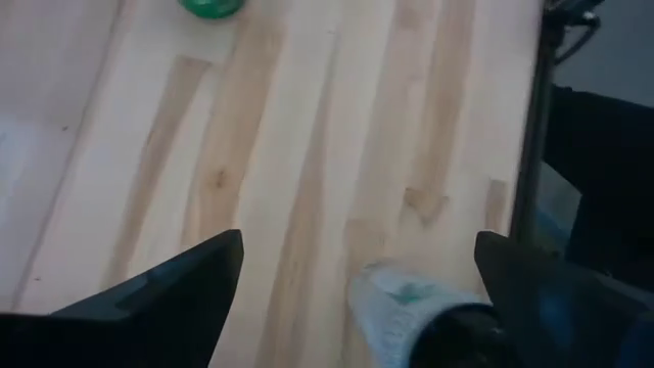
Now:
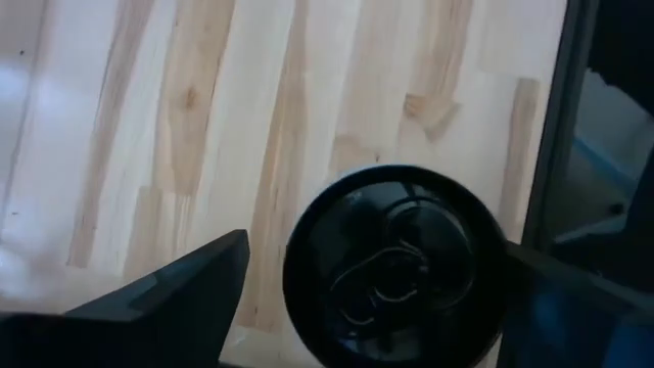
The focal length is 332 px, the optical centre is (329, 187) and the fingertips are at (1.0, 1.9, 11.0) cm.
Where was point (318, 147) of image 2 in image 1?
[332, 228]
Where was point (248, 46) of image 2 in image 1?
[276, 137]
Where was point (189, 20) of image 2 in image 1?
[225, 112]
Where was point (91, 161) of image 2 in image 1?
[122, 231]
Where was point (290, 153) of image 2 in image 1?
[309, 232]
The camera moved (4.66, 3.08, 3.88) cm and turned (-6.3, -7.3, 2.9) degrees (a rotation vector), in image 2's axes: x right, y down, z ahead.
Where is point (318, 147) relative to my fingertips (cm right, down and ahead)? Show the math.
In image 1: (332, 228)
Lens distortion: small
With the camera's turn undone = (332, 228) rotated by (6.3, 7.3, -2.9) degrees = (376, 190)
Parallax in x = 376 − 318 = 58 px
Pixels from centre = 376 − 329 = 47 px
Depth = (focal length × move right − pixels from centre × move ahead) ÷ parallax = (332 × 4.66 − 47 × 3.88) ÷ 58 = (1547.12 − 182.36) ÷ 58 = 1364.76 ÷ 58 = 23.5 cm
Right of the camera = (x − centre x) × depth ÷ focal length = (318 − 329) × 23.5 ÷ 332 = -0.8 cm
Down from the camera = (y − centre y) × depth ÷ focal length = (147 − 187) × 23.5 ÷ 332 = -2.8 cm
Offset = (right, down, depth) − fingertips = (-0.8, -2.8, 23.5) − (1.0, 1.9, 11.0) = (-1.8, -4.7, 12.5) cm
Between the fingers? no
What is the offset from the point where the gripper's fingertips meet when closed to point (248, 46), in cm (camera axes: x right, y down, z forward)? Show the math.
In image 1: (276, 137)
Lens distortion: small
With the camera's turn undone = (276, 137) rotated by (6.3, 7.3, -2.9) degrees = (315, 101)
Parallax in x = 315 − 248 = 67 px
Pixels from centre = 315 − 329 = -14 px
Depth = (focal length × move right − pixels from centre × move ahead) ÷ parallax = (332 × 4.66 − (-14) × 3.88) ÷ 67 = (1547.12 − (-54.32)) ÷ 67 = 1601.44 ÷ 67 = 23.9 cm
Right of the camera = (x − centre x) × depth ÷ focal length = (248 − 329) × 23.9 ÷ 332 = -5.8 cm
Down from the camera = (y − centre y) × depth ÷ focal length = (46 − 187) × 23.9 ÷ 332 = -10.2 cm
Offset = (right, down, depth) − fingertips = (-5.8, -10.2, 23.9) − (1.0, 1.9, 11.0) = (-6.8, -12.1, 12.9) cm
Between the fingers? no
